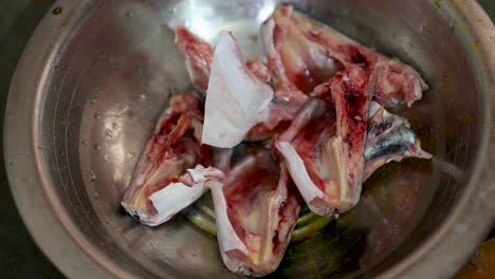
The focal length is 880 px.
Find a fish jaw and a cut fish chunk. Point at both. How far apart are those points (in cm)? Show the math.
Fish jaw: pixel (168, 164), depth ≈ 48.5 cm
Cut fish chunk: pixel (329, 55), depth ≈ 51.4 cm
Offset in the image plane ≈ 11.1 cm
Depth offset = 51.4 − 48.5 = 2.9 cm
Straight-line distance = √(offset in the image plane² + depth offset²) = √(11.1² + 2.9²) = 11.5 cm
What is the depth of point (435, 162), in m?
0.468
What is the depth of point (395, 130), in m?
0.461
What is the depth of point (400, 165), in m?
0.483
